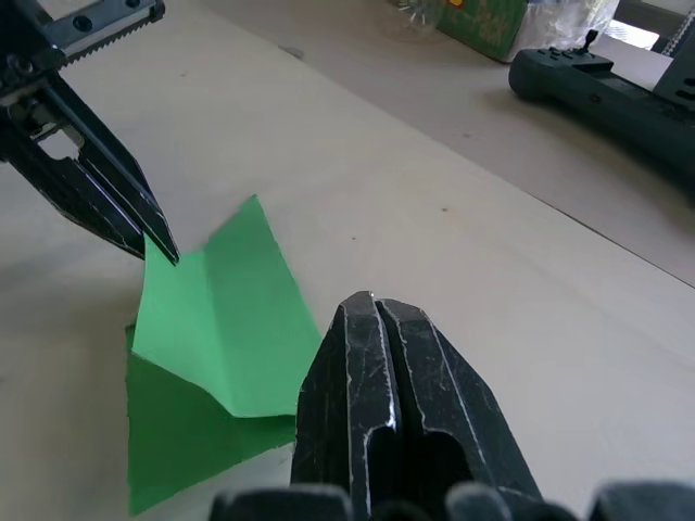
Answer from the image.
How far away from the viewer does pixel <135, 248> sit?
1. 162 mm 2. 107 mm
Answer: 1.
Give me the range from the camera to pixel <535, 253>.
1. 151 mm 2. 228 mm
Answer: 2.
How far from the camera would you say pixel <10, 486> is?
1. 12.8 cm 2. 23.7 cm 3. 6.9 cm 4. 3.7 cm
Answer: 1.
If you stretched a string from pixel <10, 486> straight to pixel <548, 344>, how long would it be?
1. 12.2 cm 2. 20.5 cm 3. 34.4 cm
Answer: 2.
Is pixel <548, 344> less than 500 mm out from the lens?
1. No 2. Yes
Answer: 2.
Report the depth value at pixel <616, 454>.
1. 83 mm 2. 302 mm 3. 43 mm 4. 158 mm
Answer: 4.
